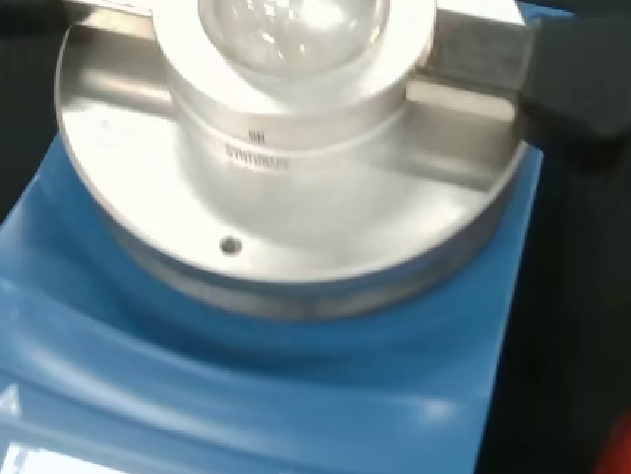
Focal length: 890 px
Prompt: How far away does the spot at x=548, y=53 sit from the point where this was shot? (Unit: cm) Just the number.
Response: 23.3

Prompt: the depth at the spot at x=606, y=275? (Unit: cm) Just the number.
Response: 33.7

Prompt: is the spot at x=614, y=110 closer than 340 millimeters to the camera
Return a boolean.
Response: True

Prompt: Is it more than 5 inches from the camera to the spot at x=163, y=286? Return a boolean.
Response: True

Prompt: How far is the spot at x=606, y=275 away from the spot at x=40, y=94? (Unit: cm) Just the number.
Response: 23.8

